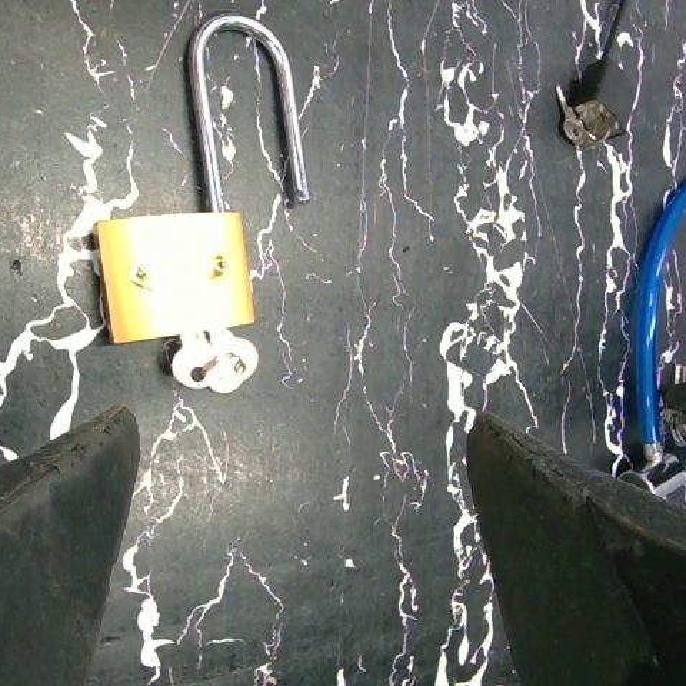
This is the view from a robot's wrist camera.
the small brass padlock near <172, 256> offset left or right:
2.0 in to the left.
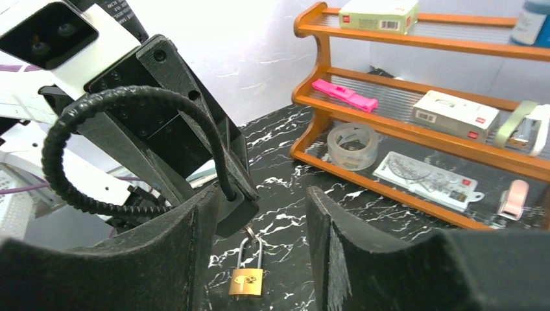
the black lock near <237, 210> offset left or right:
0.6 in to the left.
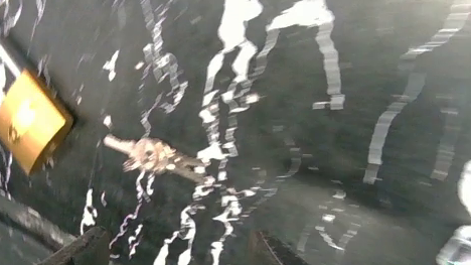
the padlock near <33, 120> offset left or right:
3.9 in to the left.
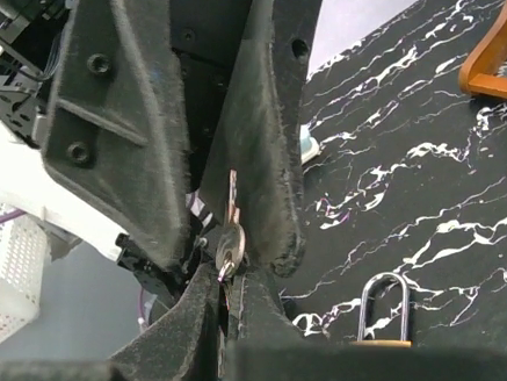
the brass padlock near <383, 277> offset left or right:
5.1 in to the right.
